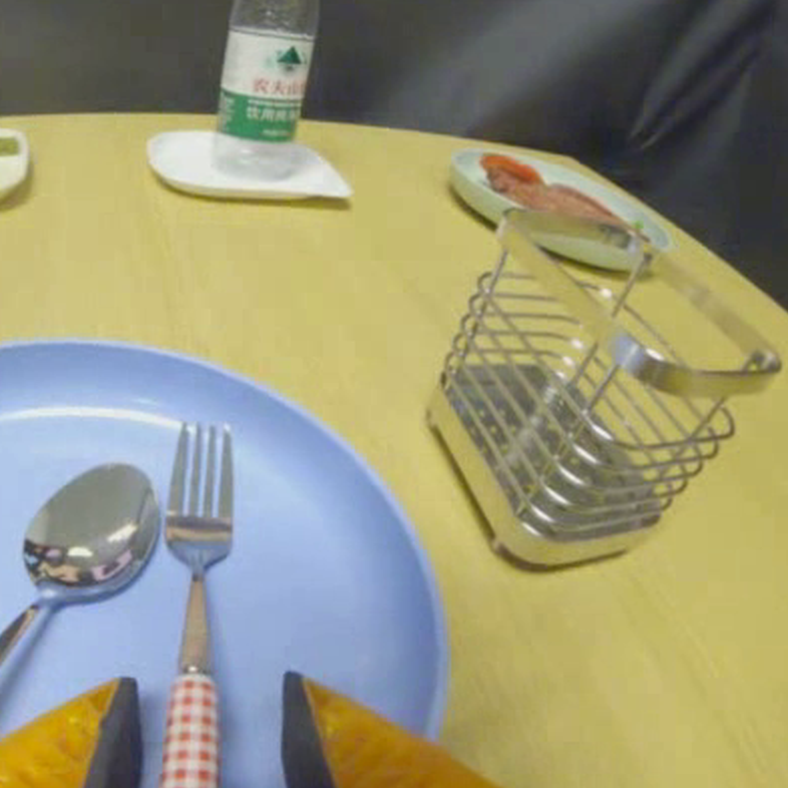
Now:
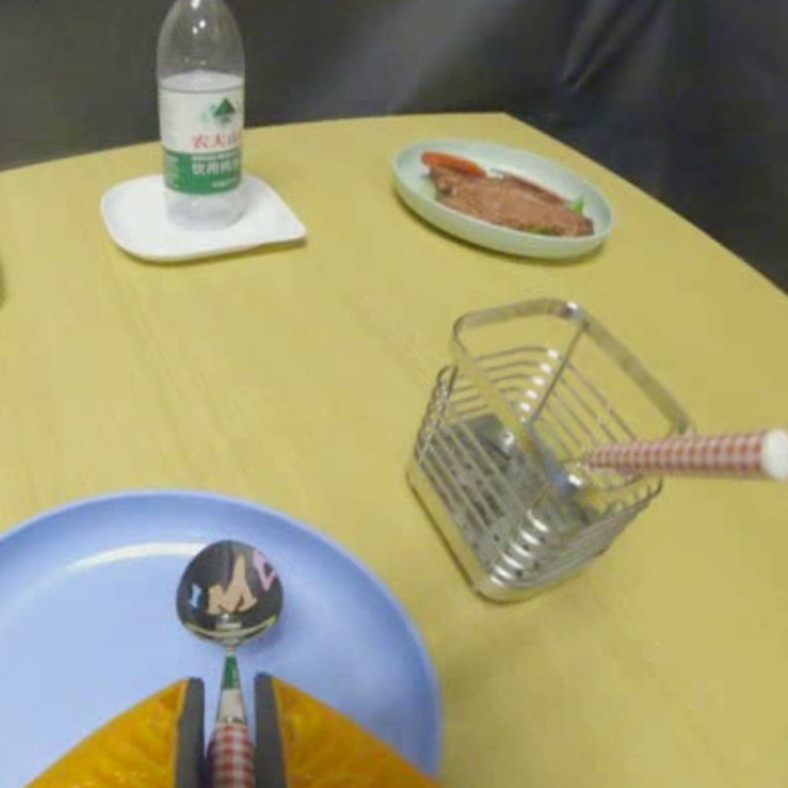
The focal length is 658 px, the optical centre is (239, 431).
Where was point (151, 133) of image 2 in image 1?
[212, 92]
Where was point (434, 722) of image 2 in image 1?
[437, 677]
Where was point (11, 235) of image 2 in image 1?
[50, 155]
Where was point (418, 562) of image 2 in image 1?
[431, 504]
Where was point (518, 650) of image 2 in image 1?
[537, 624]
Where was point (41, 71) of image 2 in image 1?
[123, 27]
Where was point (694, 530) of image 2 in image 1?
[740, 543]
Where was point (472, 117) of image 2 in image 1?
[536, 151]
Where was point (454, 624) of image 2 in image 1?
[467, 580]
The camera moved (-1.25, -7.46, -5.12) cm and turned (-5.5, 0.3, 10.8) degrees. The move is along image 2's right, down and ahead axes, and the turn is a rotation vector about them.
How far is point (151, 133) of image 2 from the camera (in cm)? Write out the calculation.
In image 1: (212, 92)
Lens distortion: too large to triangulate
Depth by eye ~ 64.1 cm
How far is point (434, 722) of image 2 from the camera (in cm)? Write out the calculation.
In image 1: (437, 677)
Lens distortion: too large to triangulate
Depth by eye ~ 20.4 cm
